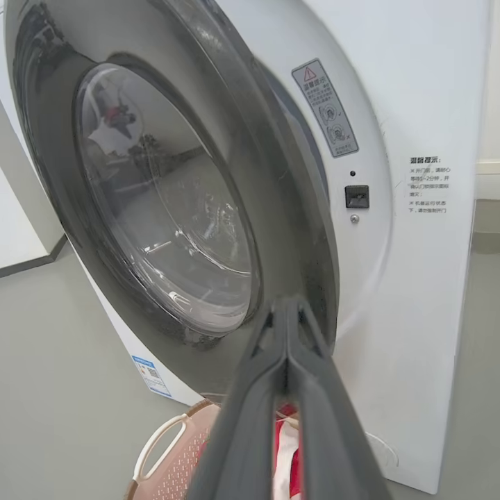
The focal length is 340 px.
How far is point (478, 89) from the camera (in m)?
0.232
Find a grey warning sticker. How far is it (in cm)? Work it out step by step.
Location: (325, 107)
Endpoints: (304, 65), (349, 154)
Span in pixels = √((349 − 304)² + (154 − 65)²) = 100 px
Actual span ≈ 8.5 cm
Depth = focal length × actual span ÷ span in pixels = 340 × 8.5 ÷ 100 = 28.9 cm
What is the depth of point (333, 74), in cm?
28.5
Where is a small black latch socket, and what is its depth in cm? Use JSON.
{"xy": [356, 197], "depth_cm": 33.5}
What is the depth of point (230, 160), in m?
0.207
